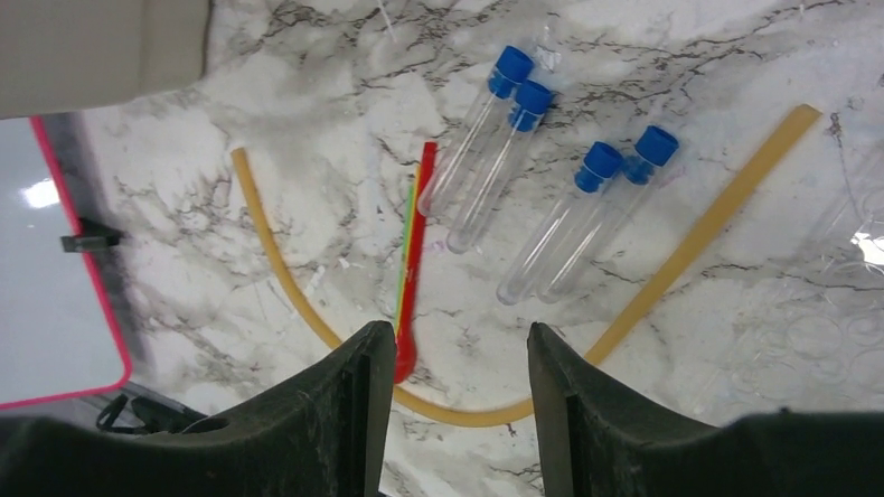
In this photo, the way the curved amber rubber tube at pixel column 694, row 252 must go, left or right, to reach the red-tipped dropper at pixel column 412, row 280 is left.
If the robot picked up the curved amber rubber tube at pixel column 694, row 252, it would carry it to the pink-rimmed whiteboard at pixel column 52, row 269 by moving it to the left in the frame.
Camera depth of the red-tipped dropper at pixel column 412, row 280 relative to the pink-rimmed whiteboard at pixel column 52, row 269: closer.
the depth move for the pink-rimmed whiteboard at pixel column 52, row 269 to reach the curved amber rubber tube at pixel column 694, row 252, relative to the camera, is closer
